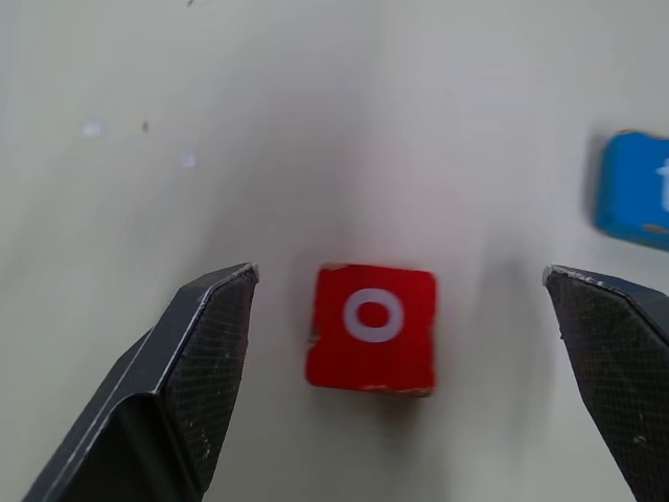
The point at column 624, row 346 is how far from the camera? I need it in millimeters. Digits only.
71
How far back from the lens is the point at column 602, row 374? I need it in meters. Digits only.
0.077
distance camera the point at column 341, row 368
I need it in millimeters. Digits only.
95
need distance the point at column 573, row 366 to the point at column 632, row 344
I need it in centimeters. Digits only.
2.1
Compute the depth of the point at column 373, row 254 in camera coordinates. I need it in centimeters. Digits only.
11.4
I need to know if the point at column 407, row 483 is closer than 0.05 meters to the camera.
No.
